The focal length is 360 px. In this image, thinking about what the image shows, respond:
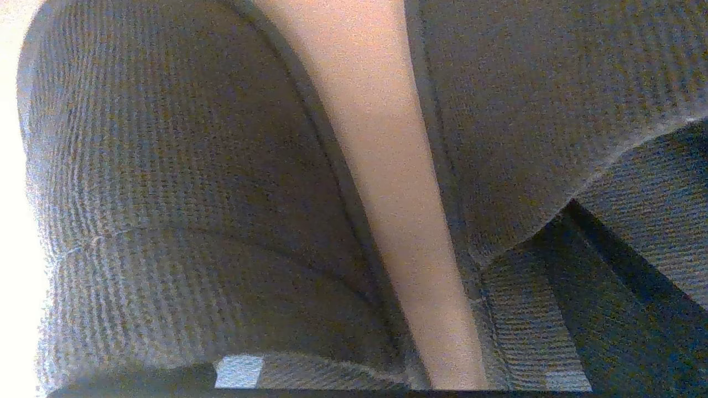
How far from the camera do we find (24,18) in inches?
4.67

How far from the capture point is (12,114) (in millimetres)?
122
